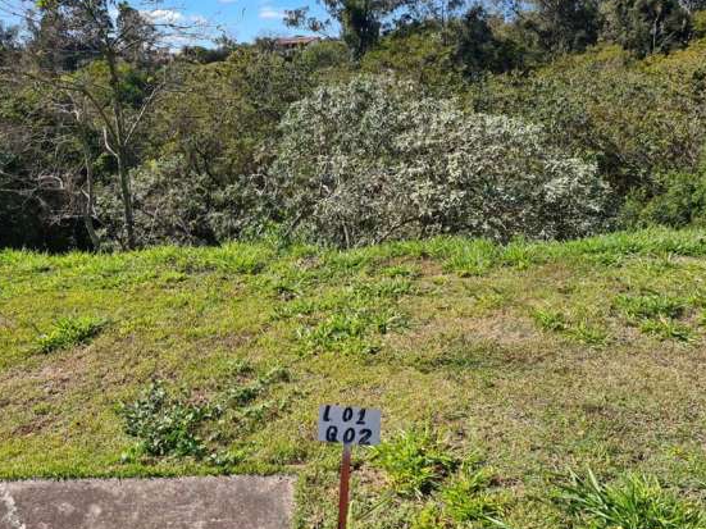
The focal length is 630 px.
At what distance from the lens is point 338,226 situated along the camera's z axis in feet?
23.8

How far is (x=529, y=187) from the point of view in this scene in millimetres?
7227

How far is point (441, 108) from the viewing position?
7830 mm

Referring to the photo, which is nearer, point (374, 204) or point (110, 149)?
point (374, 204)

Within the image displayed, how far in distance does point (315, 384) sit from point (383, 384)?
1.22 ft

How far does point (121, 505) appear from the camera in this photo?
8.27 feet

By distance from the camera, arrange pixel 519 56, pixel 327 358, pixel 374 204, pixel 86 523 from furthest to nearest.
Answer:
pixel 519 56 → pixel 374 204 → pixel 327 358 → pixel 86 523

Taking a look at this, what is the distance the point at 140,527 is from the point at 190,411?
809 millimetres

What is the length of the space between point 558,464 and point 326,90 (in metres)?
6.74

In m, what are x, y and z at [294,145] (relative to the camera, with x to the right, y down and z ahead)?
(-0.78, -1.58, 8.37)

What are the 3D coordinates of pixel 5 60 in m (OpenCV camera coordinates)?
(-5.59, -3.28, 10.06)

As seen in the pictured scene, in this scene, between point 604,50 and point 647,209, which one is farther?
point 604,50

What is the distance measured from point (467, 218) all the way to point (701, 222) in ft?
7.93

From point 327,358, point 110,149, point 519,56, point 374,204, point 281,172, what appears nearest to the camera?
point 327,358

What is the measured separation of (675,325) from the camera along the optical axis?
12.7ft

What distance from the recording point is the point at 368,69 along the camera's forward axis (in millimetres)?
16489

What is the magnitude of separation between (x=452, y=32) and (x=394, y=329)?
21.8 meters

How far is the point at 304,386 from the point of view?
11.2 ft

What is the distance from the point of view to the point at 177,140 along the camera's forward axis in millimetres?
13227

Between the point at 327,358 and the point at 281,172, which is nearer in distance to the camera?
the point at 327,358

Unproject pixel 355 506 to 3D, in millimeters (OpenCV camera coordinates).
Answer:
(10, 958, 2469)

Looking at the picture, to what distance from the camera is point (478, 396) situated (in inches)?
126

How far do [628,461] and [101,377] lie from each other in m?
2.79
